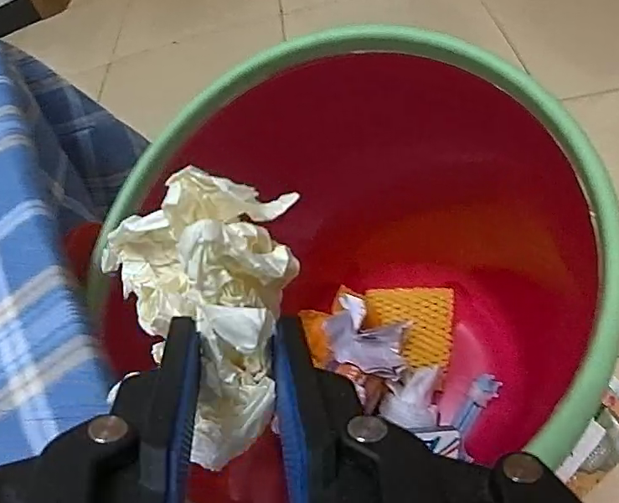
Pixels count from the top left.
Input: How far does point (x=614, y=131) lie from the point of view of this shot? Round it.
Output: 83 centimetres
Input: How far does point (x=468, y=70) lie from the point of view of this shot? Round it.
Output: 23 centimetres
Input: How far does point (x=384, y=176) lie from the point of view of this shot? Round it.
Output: 33 centimetres
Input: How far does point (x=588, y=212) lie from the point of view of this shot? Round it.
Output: 18 centimetres
